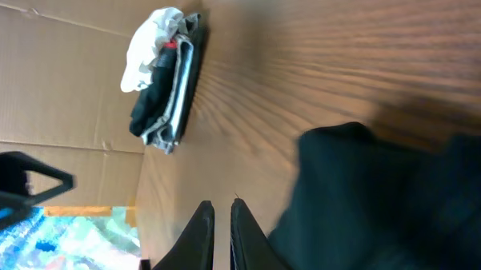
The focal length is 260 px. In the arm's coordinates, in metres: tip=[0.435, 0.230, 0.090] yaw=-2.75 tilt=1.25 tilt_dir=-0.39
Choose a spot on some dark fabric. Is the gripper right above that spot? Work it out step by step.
Dark fabric: at (382, 212)
Spot straight below the gripper: (320, 218)
Error right in the image ≈ 0.023 m
Error up in the image ≈ 0.003 m
Image right, in the arm's axes = (cos(yaw), sin(yaw)) = (cos(-2.75), sin(-2.75)) = (-0.924, -0.382)
Image up, in the arm's axes = (-sin(yaw), cos(yaw)) = (0.382, -0.924)
Move = error right * image right + error up * image up = 0.023 * (-0.924, -0.382) + 0.003 * (0.382, -0.924) = (-0.020, -0.012) m
New position = tip + move = (0.435, 0.230) + (-0.020, -0.012) = (0.415, 0.218) m
Distance to move = sqrt((-0.020)^2 + (-0.012)^2) = 0.023 m
Lined up (within 0.02 m)? 0.023 >= 0.02, so no
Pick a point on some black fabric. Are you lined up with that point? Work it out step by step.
Black fabric: at (154, 95)
Spot straight below the gripper: (320, 218)
Error right in the image ≈ -0.375 m
Error up in the image ≈ 0.205 m
Image right, in the arm's axes = (cos(yaw), sin(yaw)) = (cos(-2.75), sin(-2.75)) = (-0.924, -0.382)
Image up, in the arm's axes = (-sin(yaw), cos(yaw)) = (0.382, -0.924)
Move = error right * image right + error up * image up = -0.375 * (-0.924, -0.382) + 0.205 * (0.382, -0.924) = (0.425, -0.046) m
New position = tip + move = (0.435, 0.230) + (0.425, -0.046) = (0.860, 0.184) m
Distance to move = sqrt(0.425^2 + (-0.046)^2) = 0.427 m
Lined up (within 0.02 m)? 0.427 >= 0.02, so no
